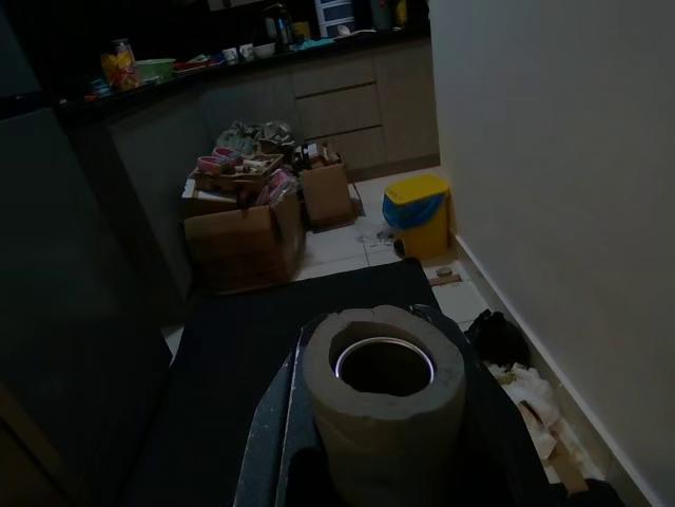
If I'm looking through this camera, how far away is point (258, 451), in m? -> 0.065 m from the camera.
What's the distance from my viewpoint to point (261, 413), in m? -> 0.070 m or so.
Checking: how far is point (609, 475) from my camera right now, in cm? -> Roughly 81.4 cm.
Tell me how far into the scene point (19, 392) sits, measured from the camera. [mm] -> 813 mm or so.
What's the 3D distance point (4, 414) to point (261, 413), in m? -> I'd say 1.004 m.
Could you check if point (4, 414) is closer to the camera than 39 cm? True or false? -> false
